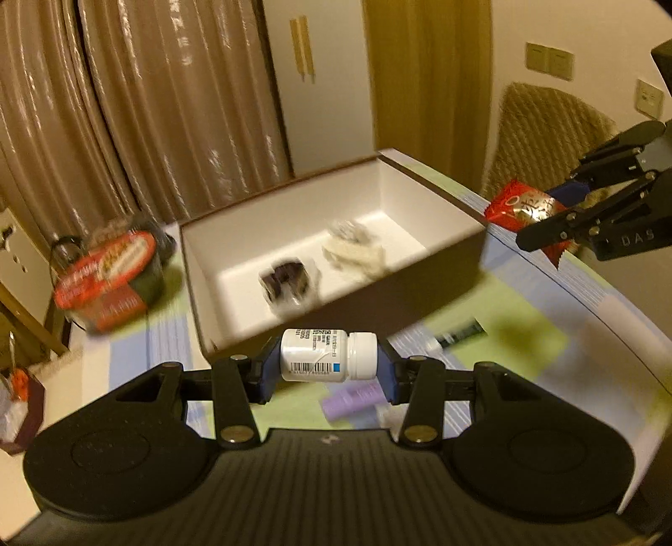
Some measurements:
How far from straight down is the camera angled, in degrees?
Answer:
46
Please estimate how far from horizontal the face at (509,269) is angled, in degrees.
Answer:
0
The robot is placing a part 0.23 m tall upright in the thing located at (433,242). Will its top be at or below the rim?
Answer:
No
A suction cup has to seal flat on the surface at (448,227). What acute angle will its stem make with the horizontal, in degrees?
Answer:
0
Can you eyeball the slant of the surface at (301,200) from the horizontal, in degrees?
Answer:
88
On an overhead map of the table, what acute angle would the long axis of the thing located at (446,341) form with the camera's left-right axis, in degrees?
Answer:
22
